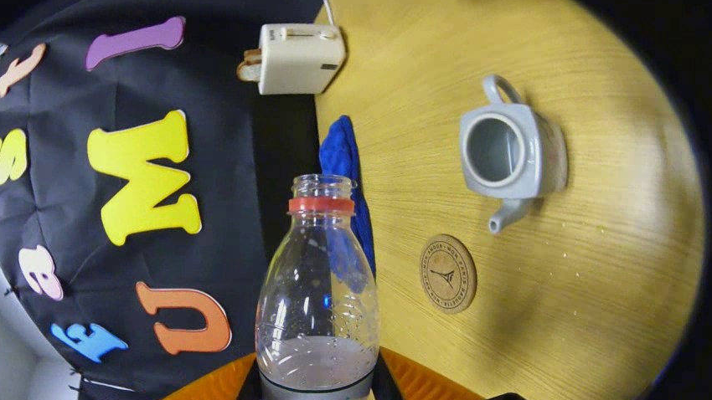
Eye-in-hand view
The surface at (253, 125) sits 0.572 m from the camera.
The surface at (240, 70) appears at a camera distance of 0.509 m.
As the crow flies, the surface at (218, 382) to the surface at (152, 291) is 0.682 m.
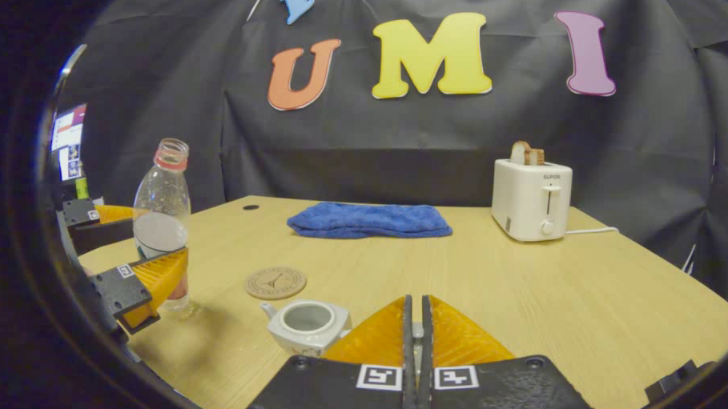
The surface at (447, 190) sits 0.776 m from the camera.
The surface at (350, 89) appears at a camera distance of 0.814 m.
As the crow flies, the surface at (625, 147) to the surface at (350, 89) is 0.891 m.
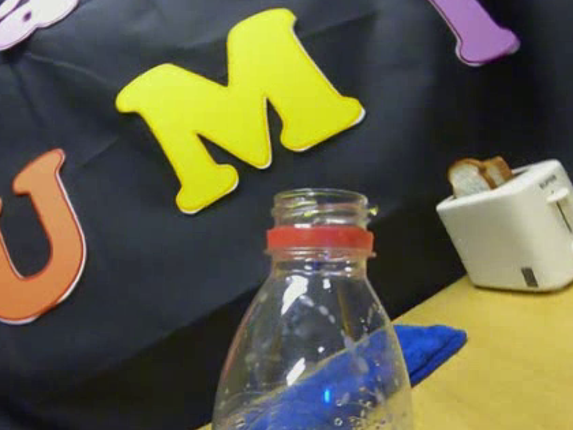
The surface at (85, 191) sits 0.657 m from the camera.
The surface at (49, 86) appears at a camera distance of 0.688 m.
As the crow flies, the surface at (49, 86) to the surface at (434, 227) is 0.735 m.
